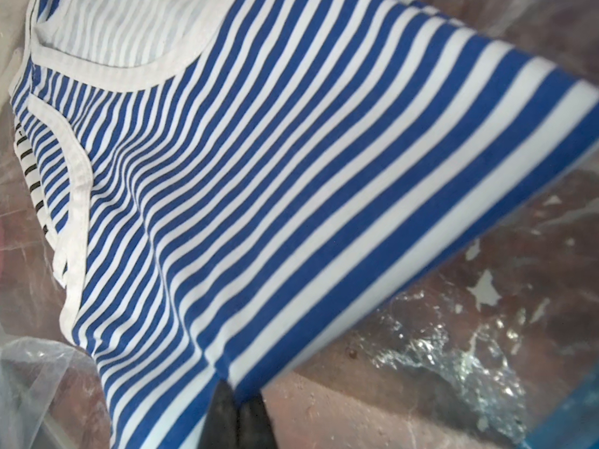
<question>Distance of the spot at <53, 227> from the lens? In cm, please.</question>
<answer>About 20.4 cm</answer>
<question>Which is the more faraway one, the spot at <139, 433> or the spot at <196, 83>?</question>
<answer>The spot at <196, 83></answer>
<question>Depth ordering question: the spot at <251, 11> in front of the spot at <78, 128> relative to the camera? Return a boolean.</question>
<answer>True</answer>
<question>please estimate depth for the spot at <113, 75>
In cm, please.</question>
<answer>About 18.9 cm</answer>
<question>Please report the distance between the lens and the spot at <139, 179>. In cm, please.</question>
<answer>About 17.3 cm</answer>
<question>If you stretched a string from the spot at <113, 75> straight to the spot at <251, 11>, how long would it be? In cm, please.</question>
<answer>About 9.4 cm</answer>
